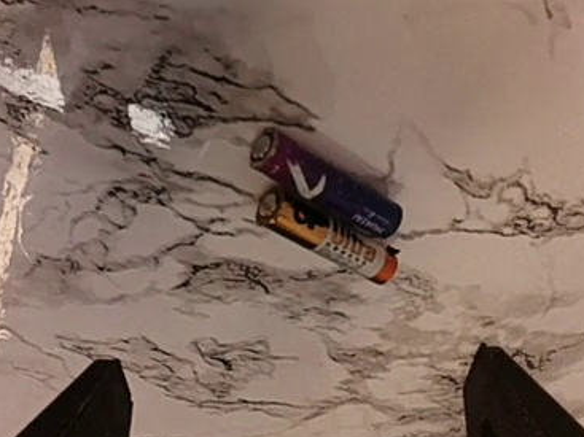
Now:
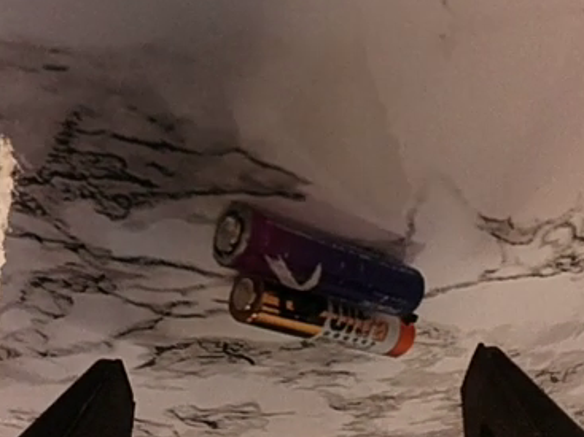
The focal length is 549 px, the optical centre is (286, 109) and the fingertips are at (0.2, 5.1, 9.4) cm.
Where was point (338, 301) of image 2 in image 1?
[337, 218]
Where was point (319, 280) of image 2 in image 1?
[323, 188]
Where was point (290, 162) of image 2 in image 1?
[305, 100]
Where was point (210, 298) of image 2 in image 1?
[241, 216]
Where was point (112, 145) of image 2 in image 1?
[188, 76]
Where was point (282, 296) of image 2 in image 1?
[296, 207]
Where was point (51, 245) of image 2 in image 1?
[131, 157]
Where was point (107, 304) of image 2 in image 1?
[162, 216]
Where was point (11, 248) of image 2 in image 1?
[100, 159]
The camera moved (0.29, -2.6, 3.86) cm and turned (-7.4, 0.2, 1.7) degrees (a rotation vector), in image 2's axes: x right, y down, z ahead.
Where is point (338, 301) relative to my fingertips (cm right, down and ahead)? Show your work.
In image 1: (337, 218)
Lens distortion: small
Without the rotation = (337, 218) rotated by (7.4, -0.2, -1.7) degrees = (336, 144)
Shift in y = 144 - 301 = -157 px
Pixels from centre = 144 - 109 = 35 px
Depth = (focal length * move down - pixels from centre * move ahead) / shift = (549 * (-2.6) - 35 * 3.86) / (-157) = (-1427.4 - 135.1) / (-157) = -1562.5 / (-157) = 10.0 cm
Right of the camera = (x - centre x) * depth / focal length = (338 - 286) * 10.0 / 549 = 0.9 cm
Down from the camera = (y - centre y) * depth / focal length = (301 - 109) * 10.0 / 549 = 3.5 cm
Offset = (right, down, depth) - fingertips = (0.9, 3.5, 10.0) - (0.2, 5.1, 9.4) = (0.7, -1.6, 0.6) cm
Between the fingers? maybe
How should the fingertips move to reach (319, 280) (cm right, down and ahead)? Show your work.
In image 1: (323, 188)
Lens distortion: small
Without the rotation = (323, 188) rotated by (7.4, -0.2, -1.7) degrees = (322, 115)
Shift in y = 115 - 280 = -165 px
Pixels from centre = 115 - 109 = 6 px
Depth = (focal length * move down - pixels from centre * move ahead) / shift = (549 * (-2.6) - 6 * 3.86) / (-165) = (-1427.4 - 23.16) / (-165) = -1450.56 / (-165) = 8.8 cm
Right of the camera = (x - centre x) * depth / focal length = (319 - 286) * 8.8 / 549 = 0.5 cm
Down from the camera = (y - centre y) * depth / focal length = (280 - 109) * 8.8 / 549 = 2.7 cm
Offset = (right, down, depth) - fingertips = (0.5, 2.7, 8.8) - (0.2, 5.1, 9.4) = (0.3, -2.4, -0.6) cm
Between the fingers? no
